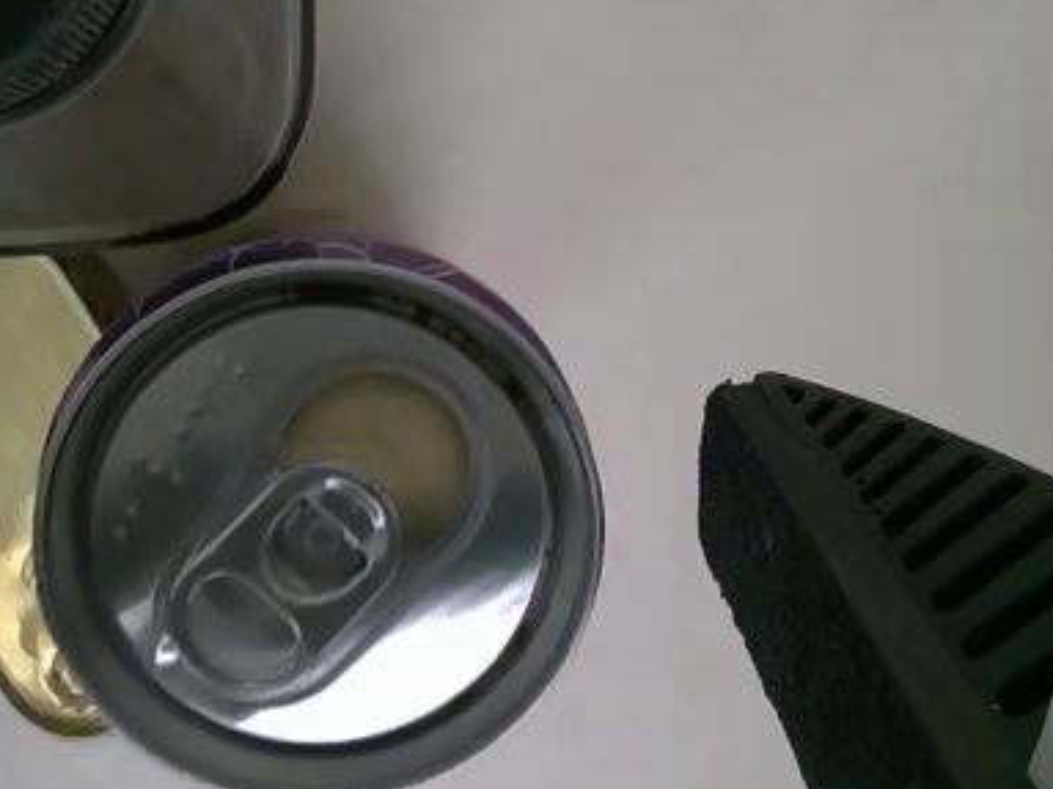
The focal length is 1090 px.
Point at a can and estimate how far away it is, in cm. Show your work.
Location: (320, 520)
Opposite edges: (37, 519), (600, 519)
Apparent span = 600 - 37 = 563 px
Real span ~ 5.4 cm
Distance from the camera = focal length * real span / apparent span = 1090 * 5.4 / 563 = 10.5 cm
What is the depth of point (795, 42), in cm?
25.3
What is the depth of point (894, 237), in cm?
26.2
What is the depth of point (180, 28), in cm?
11.1
